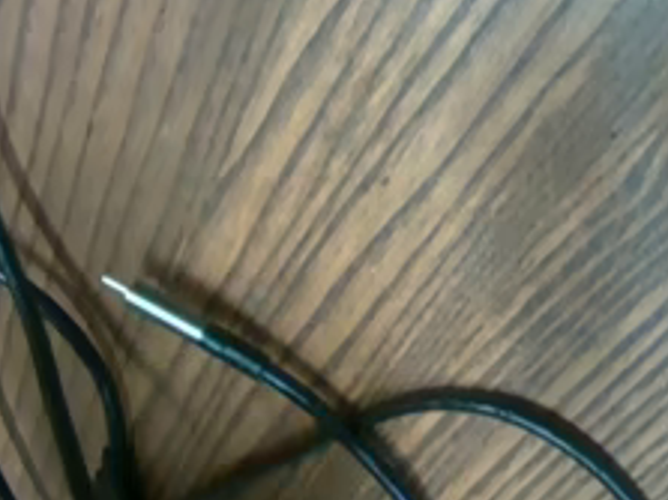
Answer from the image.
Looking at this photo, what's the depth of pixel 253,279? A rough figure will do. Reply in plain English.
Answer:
Pixel 253,279 sits about 24 centimetres away.
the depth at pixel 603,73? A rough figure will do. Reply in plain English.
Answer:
18 centimetres from the camera.
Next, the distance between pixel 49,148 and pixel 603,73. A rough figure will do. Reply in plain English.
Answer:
I get 14 centimetres.
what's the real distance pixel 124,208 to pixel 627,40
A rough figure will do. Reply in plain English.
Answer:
Around 13 centimetres, point to point.
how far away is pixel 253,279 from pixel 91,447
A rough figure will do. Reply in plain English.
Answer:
Around 9 centimetres.
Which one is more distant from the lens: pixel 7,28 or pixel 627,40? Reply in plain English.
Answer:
I'd go with pixel 7,28.
